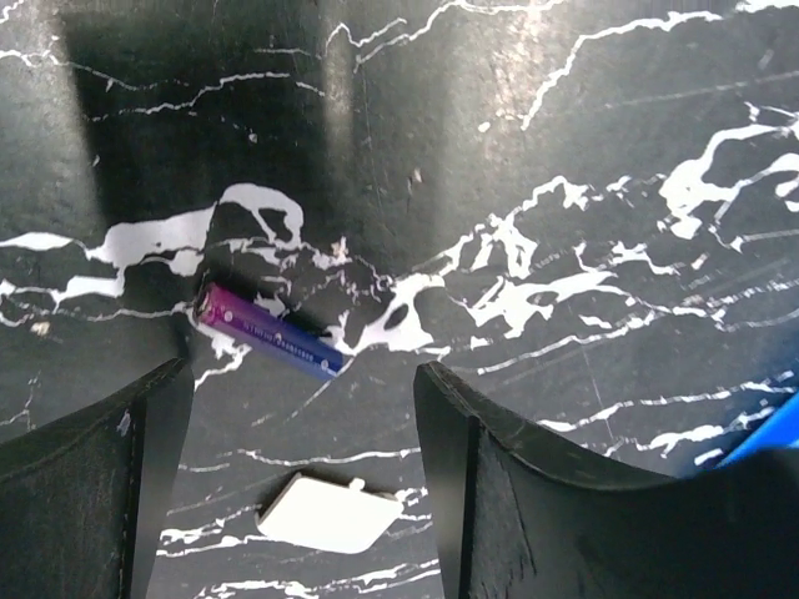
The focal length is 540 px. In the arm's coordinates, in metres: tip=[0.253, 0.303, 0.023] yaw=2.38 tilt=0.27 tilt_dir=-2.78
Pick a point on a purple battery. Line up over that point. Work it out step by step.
Purple battery: at (240, 318)
Going straight down, the gripper lands at: (299, 365)
Error right in the picture ≈ -0.014 m
Error up in the picture ≈ 0.018 m
Picture right, in the arm's axes = (cos(yaw), sin(yaw)) = (cos(2.38), sin(2.38)) = (-0.724, 0.690)
Picture up, in the arm's axes = (-sin(yaw), cos(yaw)) = (-0.690, -0.724)
Move = error right * picture right + error up * picture up = -0.014 * (-0.724, 0.690) + 0.018 * (-0.690, -0.724) = (-0.002, -0.023) m
Goal = tip + move = (0.253, 0.303) + (-0.002, -0.023) = (0.251, 0.280) m
Length of the move = sqrt((-0.002)^2 + (-0.023)^2) = 0.023 m
Lined up already (within 0.02 m)? 0.023 >= 0.02, so no
